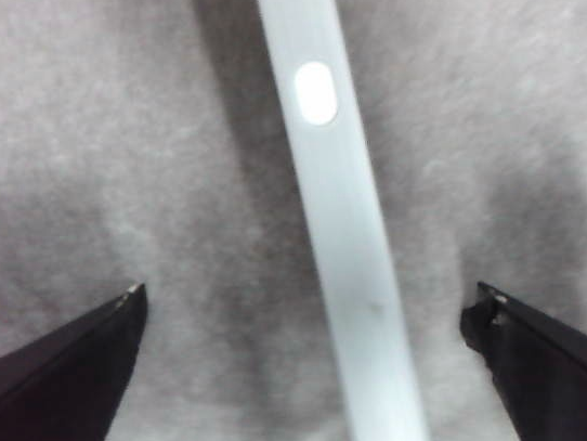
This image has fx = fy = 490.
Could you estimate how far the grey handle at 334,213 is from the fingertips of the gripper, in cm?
about 2.6 cm

